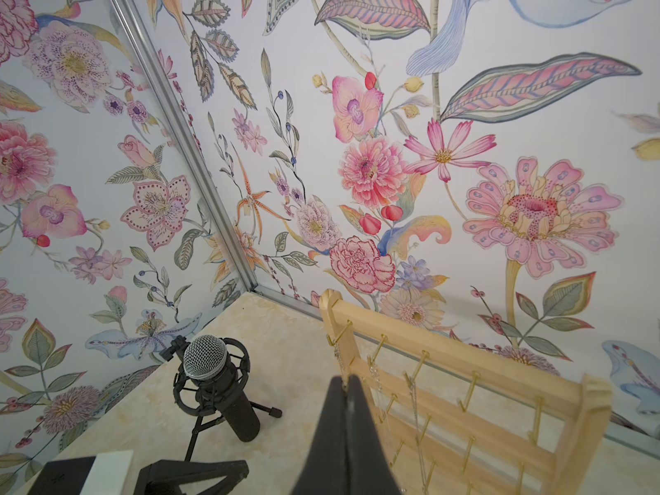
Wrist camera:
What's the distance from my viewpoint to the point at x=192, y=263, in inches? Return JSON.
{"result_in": 30.3}
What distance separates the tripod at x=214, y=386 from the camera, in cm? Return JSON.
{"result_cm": 37.2}
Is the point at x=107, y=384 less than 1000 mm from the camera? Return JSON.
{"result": true}
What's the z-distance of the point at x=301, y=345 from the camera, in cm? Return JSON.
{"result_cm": 63.1}
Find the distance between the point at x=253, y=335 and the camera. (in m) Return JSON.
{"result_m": 0.698}
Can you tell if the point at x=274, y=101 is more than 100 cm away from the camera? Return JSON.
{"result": false}
